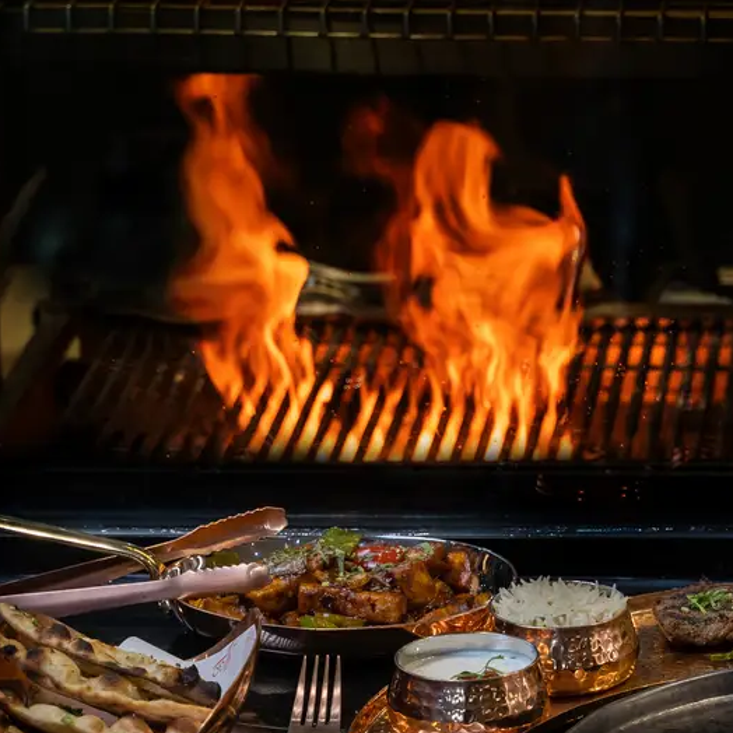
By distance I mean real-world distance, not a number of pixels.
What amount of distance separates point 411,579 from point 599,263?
123 cm

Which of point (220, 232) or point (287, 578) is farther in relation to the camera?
point (220, 232)

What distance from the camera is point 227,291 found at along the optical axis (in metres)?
4.11

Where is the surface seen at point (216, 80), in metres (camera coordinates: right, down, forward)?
(-0.36, -0.68, 3.97)

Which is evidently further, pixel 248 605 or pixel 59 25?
pixel 59 25

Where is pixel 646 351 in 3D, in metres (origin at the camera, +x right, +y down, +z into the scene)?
(0.69, -0.04, 4.06)

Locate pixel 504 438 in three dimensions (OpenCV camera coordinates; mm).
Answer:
(332, 174, 3973)

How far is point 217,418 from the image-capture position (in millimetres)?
4086

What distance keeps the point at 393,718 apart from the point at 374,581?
53cm

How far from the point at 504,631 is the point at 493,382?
4.69 ft

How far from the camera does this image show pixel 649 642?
2919 millimetres

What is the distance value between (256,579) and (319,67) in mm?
1434

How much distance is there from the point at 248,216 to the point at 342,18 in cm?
58

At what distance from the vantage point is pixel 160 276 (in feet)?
13.4

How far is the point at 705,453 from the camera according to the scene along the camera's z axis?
12.8ft

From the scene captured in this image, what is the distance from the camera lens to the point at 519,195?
13.1 feet

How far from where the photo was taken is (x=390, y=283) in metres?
4.10

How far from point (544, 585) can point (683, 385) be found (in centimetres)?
137

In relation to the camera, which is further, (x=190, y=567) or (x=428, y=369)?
(x=428, y=369)

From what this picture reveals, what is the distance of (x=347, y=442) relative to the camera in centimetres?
402

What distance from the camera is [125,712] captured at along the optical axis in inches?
93.2
